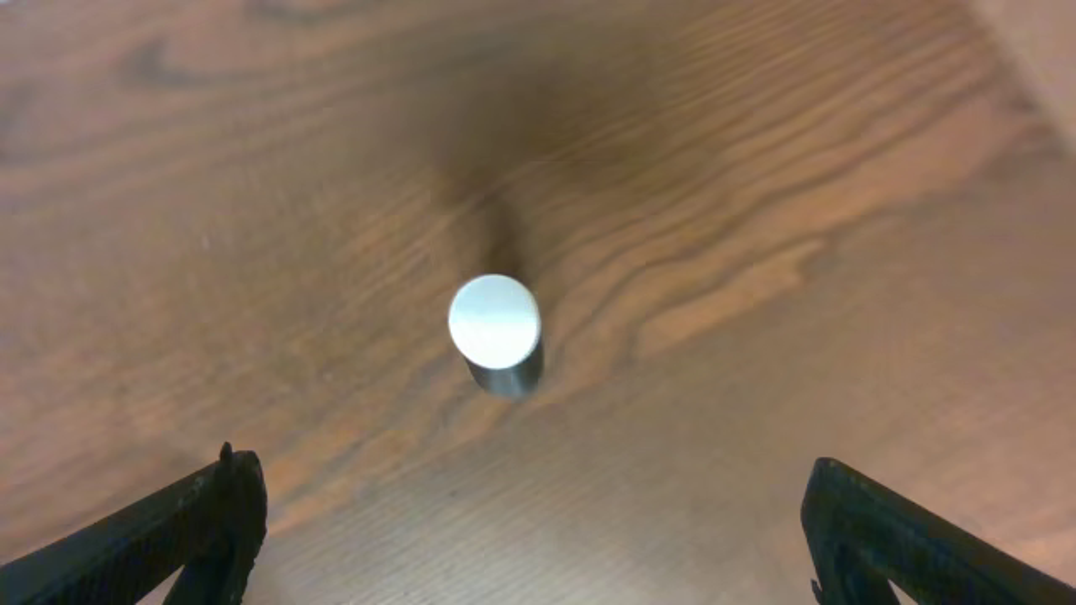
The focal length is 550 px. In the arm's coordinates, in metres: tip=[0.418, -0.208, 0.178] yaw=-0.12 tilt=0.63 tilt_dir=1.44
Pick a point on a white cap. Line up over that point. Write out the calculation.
White cap: pixel (495, 320)
Where the gripper would land: (531, 441)
Error right in the picture ≈ -0.011 m
Error up in the picture ≈ 0.044 m
Picture right, in the arm's axes = (cos(yaw), sin(yaw)) = (cos(-0.12), sin(-0.12)) = (0.993, -0.120)
Picture up, in the arm's axes = (-sin(yaw), cos(yaw)) = (0.120, 0.993)
Move = error right × picture right + error up × picture up = -0.011 × (0.993, -0.120) + 0.044 × (0.120, 0.993) = (-0.006, 0.045) m
New position = tip + move = (0.418, -0.208) + (-0.006, 0.045) = (0.412, -0.163) m
Length of the move = √((-0.006)² + 0.045²) = 0.045 m
Lined up before moving (within 0.02 m)? 0.045 ≥ 0.02, so no
